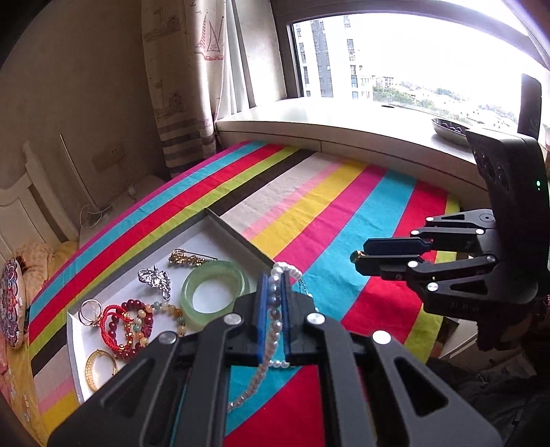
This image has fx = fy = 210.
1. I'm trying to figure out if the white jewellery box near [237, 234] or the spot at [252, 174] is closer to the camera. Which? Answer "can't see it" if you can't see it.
The white jewellery box near [237, 234].
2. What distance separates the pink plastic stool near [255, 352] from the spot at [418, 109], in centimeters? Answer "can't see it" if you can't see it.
can't see it
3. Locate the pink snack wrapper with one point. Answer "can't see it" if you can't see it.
can't see it
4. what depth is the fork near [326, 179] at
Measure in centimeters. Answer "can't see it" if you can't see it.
can't see it
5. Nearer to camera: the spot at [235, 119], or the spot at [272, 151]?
The spot at [272, 151].
